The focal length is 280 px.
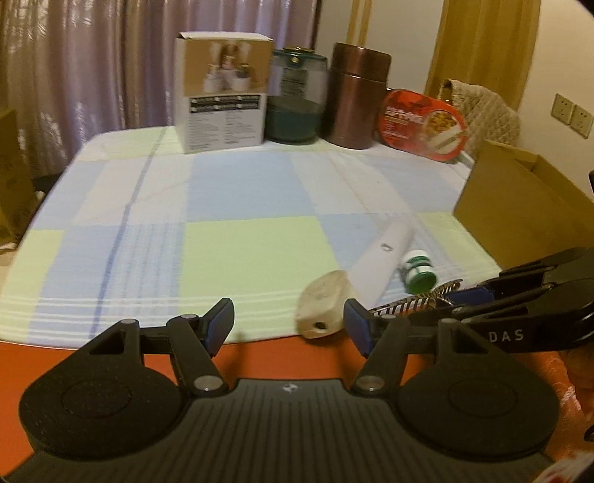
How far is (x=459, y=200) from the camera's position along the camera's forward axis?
13.77 inches

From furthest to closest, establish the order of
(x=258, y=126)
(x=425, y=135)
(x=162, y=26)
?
1. (x=162, y=26)
2. (x=425, y=135)
3. (x=258, y=126)

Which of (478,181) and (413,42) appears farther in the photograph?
(413,42)

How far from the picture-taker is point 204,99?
1.144ft

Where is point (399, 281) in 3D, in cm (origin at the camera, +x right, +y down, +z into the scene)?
(10.6, 4.3, 25.5)

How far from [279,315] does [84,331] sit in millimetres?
162

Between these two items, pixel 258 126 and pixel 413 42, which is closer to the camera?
pixel 258 126

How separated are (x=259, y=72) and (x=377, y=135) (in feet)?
0.940

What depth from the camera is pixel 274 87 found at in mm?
393

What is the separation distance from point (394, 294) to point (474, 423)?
0.213 metres

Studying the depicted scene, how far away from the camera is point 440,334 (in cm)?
8.0

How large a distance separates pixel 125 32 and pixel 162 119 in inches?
18.84

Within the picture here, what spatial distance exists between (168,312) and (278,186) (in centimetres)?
21.4

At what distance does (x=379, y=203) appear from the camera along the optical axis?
359mm

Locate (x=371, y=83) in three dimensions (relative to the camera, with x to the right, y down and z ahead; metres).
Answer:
(0.140, -0.270, 0.420)

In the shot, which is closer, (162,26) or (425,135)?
(425,135)

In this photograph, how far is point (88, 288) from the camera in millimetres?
196

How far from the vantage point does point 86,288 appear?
0.196 meters

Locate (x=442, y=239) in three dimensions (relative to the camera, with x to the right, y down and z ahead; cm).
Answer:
(19.4, 0.2, 31.9)

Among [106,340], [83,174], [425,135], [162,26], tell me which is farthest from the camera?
[162,26]

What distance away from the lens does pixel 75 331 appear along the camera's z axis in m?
0.165

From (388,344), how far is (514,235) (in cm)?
30.7

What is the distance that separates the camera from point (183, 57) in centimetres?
29.7
